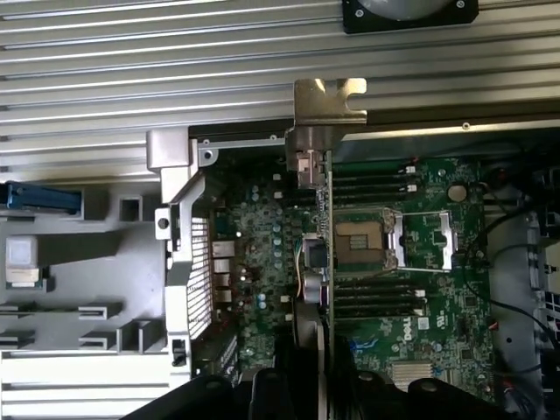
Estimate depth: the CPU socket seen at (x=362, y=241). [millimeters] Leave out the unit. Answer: 391
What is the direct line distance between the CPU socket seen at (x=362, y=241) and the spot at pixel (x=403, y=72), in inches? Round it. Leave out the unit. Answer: 8
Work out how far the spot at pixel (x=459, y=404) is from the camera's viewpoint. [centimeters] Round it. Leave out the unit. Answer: 9
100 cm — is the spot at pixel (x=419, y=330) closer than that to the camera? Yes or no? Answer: yes
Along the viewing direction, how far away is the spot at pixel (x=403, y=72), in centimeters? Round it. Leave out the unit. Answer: 42
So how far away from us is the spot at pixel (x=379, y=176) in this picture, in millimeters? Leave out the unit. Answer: 391
